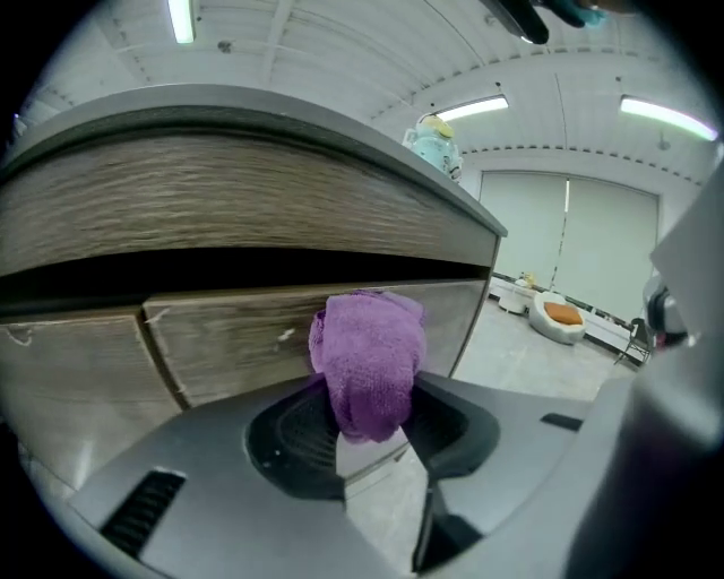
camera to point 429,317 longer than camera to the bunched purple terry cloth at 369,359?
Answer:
Yes
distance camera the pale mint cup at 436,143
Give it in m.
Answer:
0.229 meters
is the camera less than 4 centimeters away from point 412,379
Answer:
No
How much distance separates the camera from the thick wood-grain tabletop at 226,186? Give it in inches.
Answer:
2.0 inches
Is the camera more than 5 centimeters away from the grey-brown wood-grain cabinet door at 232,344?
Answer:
Yes
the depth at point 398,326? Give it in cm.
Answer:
8.6 centimeters
